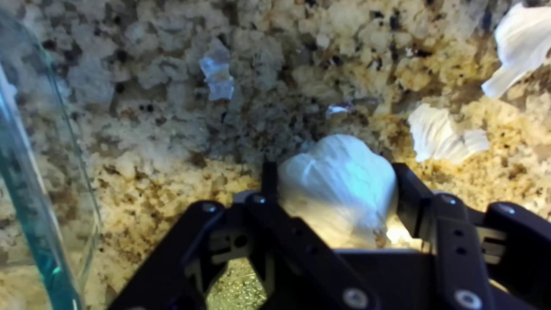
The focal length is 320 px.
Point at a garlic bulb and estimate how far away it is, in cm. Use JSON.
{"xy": [337, 179], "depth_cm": 13.3}
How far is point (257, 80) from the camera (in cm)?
16.0
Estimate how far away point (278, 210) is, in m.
0.11
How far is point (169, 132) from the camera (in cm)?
16.3
